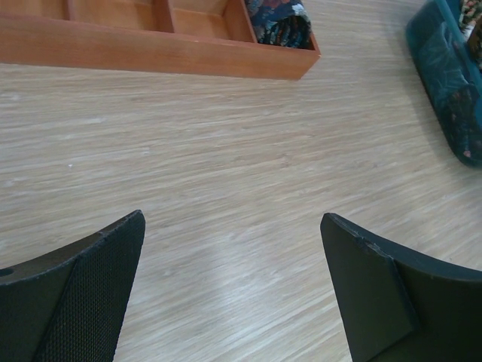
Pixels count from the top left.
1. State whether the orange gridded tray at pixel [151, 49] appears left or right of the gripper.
left
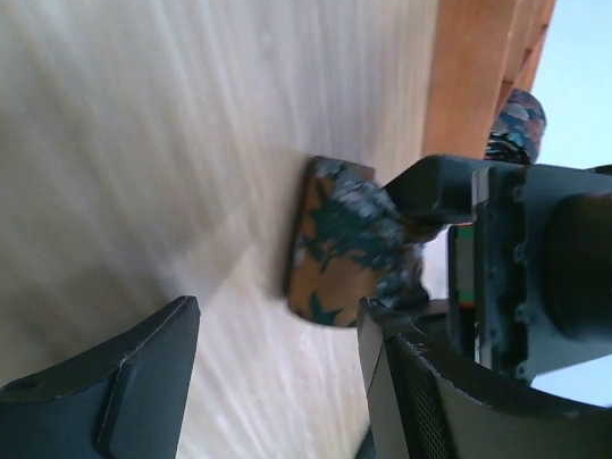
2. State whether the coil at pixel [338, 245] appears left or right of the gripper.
right
